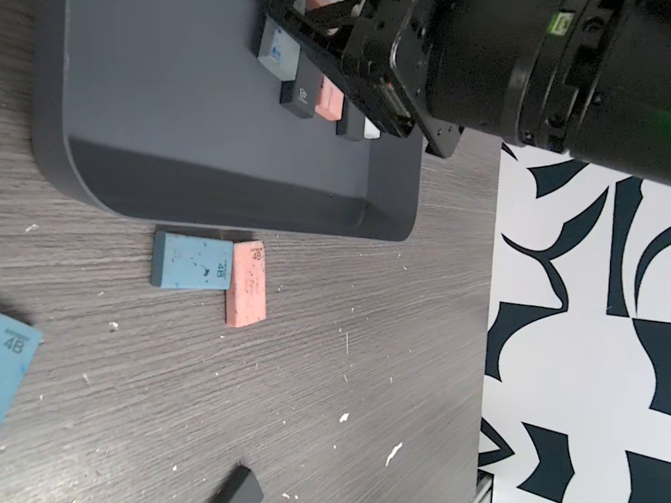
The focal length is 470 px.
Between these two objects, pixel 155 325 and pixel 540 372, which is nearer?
pixel 155 325

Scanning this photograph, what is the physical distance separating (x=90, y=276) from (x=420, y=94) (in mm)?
151

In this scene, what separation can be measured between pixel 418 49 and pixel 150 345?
6.47 inches

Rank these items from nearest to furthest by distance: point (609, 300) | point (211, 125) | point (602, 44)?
point (602, 44)
point (211, 125)
point (609, 300)

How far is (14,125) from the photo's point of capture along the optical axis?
0.157m

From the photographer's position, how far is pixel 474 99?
0.586ft

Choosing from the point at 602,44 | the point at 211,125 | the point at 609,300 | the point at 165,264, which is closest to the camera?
the point at 602,44

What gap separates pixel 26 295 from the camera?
0.533ft

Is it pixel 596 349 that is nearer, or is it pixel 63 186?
pixel 63 186

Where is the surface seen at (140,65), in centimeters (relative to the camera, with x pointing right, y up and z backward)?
(-8.7, 7.7, -19.9)

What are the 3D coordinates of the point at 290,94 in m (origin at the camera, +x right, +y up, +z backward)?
(-0.029, 0.086, -0.277)

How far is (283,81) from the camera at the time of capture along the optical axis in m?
0.281

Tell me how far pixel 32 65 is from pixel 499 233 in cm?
69.0

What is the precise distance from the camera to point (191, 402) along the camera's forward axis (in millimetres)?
236

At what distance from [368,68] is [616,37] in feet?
0.236

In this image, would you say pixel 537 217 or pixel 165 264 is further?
pixel 537 217

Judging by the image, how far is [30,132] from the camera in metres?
0.162

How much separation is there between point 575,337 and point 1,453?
71.4 centimetres

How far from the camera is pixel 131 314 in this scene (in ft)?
0.664

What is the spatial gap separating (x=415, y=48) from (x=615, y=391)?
65.8 cm

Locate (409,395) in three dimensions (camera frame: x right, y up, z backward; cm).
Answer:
(7.1, -13.7, -48.3)

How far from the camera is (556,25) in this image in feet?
0.518

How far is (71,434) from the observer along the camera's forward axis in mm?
179
